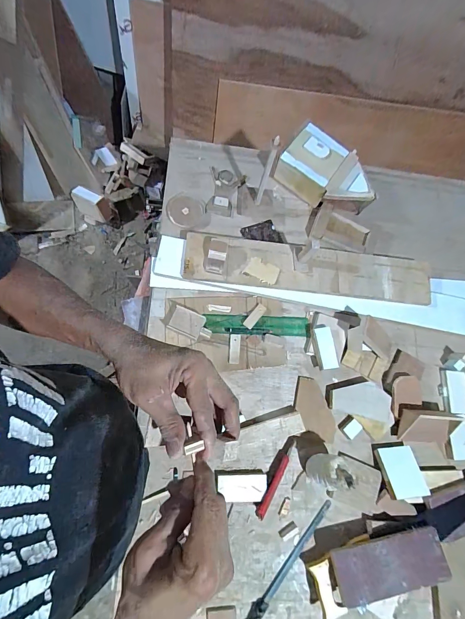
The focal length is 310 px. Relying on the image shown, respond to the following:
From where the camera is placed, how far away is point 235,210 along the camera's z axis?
81.3 cm

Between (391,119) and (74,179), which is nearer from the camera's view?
(391,119)

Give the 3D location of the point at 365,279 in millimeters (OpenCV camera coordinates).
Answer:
(320, -67, 766)

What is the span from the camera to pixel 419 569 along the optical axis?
0.553 metres

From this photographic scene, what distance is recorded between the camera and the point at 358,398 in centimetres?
68.0

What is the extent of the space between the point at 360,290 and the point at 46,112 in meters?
1.326

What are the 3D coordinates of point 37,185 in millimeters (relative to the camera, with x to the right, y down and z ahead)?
(-922, -572, 1483)

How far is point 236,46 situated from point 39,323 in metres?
1.096

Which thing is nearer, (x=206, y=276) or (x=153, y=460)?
(x=153, y=460)

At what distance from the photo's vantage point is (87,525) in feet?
0.877

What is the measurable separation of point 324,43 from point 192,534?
1361 mm

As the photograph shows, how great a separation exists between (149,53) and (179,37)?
0.154 m

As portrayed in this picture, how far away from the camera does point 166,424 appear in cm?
25.9

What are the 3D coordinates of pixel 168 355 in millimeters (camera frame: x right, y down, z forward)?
(-59, 43, 277)

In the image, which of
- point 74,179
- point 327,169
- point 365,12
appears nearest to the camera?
point 327,169

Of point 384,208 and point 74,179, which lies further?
point 74,179

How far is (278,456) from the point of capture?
646 millimetres

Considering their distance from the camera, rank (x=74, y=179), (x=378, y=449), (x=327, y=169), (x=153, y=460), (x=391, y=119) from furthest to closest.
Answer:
(x=74, y=179)
(x=391, y=119)
(x=327, y=169)
(x=378, y=449)
(x=153, y=460)

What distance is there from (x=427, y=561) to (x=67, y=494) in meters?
0.682

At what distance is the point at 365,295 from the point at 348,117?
889 millimetres

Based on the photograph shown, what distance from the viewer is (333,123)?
1.297 metres

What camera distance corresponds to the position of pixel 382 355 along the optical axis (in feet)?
2.375

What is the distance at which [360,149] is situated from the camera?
136.9 cm
